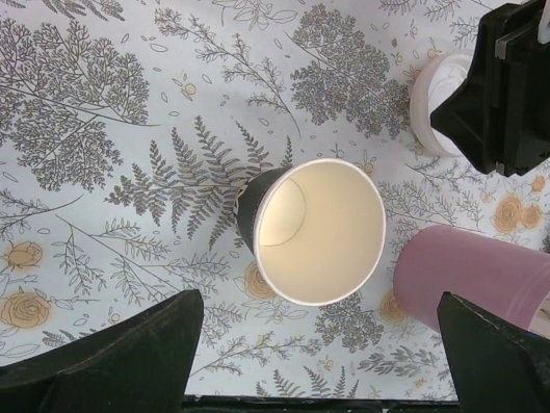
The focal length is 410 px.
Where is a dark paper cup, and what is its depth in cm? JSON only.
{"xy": [310, 218], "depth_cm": 34.3}
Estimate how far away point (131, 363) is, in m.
0.096
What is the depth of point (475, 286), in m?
0.327
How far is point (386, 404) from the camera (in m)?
0.458
